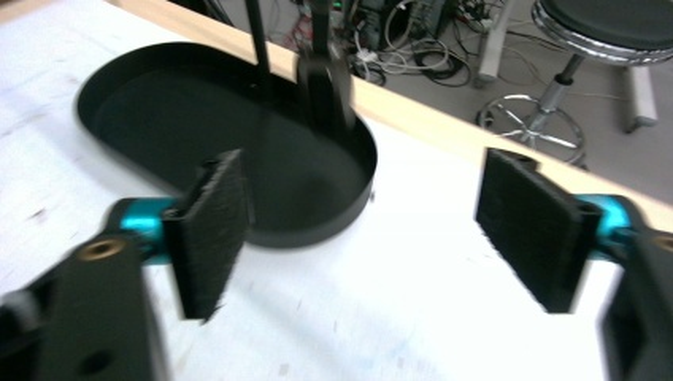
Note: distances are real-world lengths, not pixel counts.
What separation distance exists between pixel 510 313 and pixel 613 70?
5.886ft

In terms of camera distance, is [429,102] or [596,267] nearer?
[596,267]

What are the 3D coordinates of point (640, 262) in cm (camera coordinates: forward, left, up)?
(6.6, -5.9, -1.4)

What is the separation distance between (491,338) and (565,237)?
0.618 ft

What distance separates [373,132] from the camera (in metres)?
0.345

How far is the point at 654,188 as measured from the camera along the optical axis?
1143 millimetres

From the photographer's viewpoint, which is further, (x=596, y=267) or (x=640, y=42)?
(x=640, y=42)

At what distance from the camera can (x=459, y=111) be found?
52.27 inches

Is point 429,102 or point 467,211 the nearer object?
point 467,211

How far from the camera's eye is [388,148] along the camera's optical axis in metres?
0.333

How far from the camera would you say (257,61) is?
12.53 inches

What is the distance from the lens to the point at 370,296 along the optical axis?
0.816 ft

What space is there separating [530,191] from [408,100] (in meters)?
0.325

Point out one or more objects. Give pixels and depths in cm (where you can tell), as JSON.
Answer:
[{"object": "dark clip", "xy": [326, 88]}, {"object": "tray", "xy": [318, 227], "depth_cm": 24.7}]

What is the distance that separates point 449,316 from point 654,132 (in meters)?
1.570

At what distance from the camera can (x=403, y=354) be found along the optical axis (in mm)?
226

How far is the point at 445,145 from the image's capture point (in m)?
0.356

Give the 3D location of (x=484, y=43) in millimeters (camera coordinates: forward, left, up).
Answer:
(1596, -693, 682)
